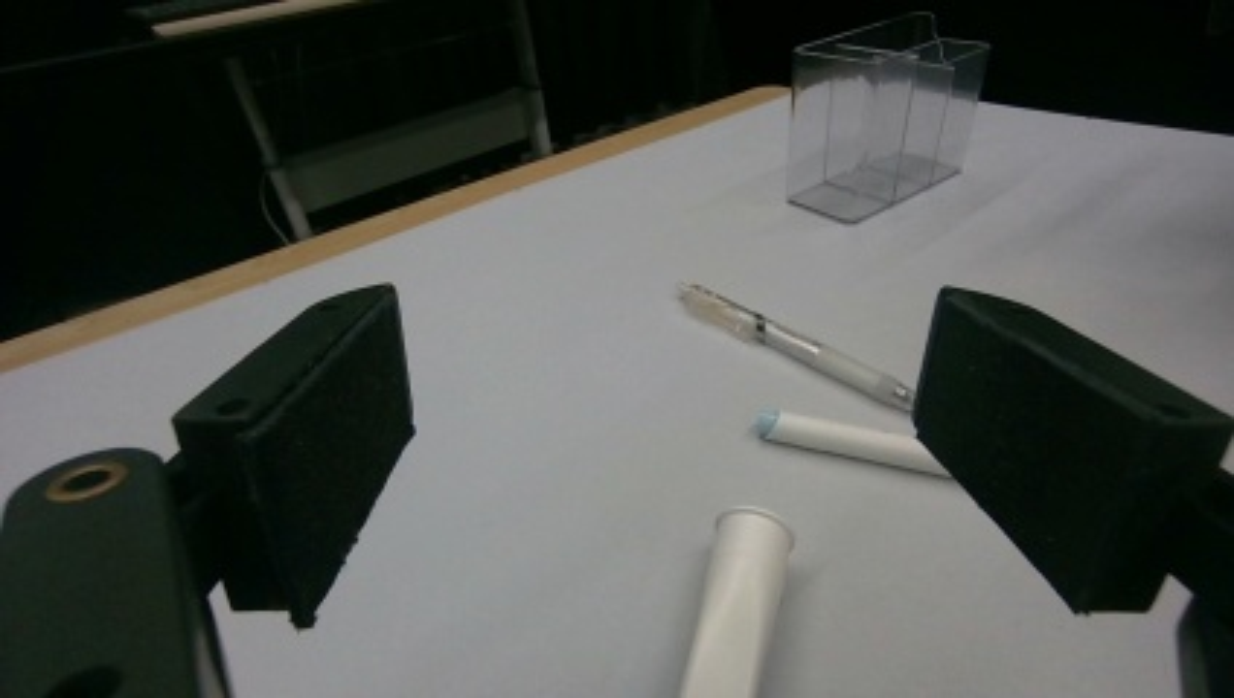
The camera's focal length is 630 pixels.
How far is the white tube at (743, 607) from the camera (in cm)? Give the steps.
Actual size ≈ 2.1 cm
Edge pixels: (703, 599), (774, 614)
Size in the image = √((774 − 703)² + (614 − 599)²) = 73 px
Distance = focal length × actual size / size in the image = 630 × 2.1 / 73 = 18.1 cm
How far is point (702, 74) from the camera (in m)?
1.595
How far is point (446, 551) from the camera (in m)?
0.238
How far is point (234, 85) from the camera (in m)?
1.449
